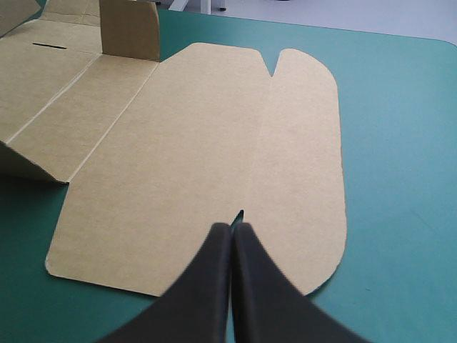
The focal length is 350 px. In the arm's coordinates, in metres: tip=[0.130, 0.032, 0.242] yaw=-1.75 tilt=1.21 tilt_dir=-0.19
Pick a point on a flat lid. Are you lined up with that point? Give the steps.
Flat lid: at (215, 143)
Spot straight below the gripper: below the picture
Gap right in the picture ≈ -0.011 m
Gap up in the picture ≈ 0.255 m
Picture right, in the arm's axes = (cos(yaw), sin(yaw)) = (cos(-1.75), sin(-1.75)) = (-0.178, -0.984)
Picture up, in the arm's axes = (-sin(yaw), cos(yaw)) = (0.984, -0.178)
Move = gap right × picture right + gap up × picture up = -0.011 × (-0.178, -0.984) + 0.255 × (0.984, -0.178) = (0.253, -0.035) m
Target = tip + move = (0.130, 0.032) + (0.253, -0.035) = (0.383, -0.003) m
Distance to move = √(0.253² + (-0.035)²) = 0.255 m
Lined up (within 0.02 m)? 0.255 ≥ 0.02, so no
